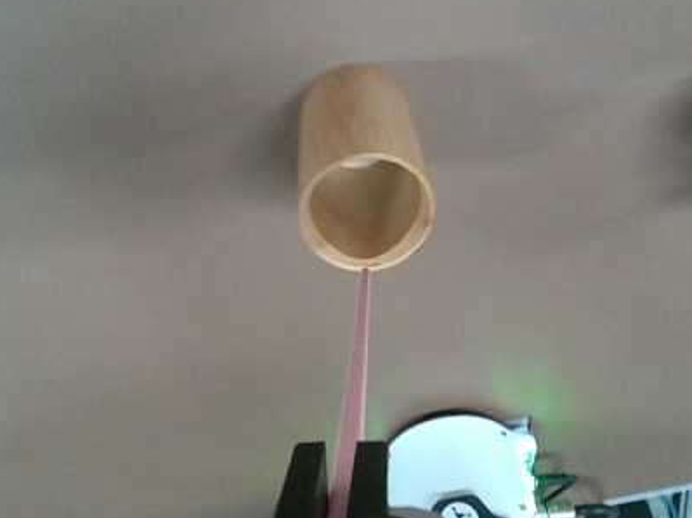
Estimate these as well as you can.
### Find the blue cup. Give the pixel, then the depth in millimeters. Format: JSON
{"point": null, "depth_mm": null}

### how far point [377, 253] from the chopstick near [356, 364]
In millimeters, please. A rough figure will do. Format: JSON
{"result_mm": 197}

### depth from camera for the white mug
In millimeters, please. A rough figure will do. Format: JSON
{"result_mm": null}

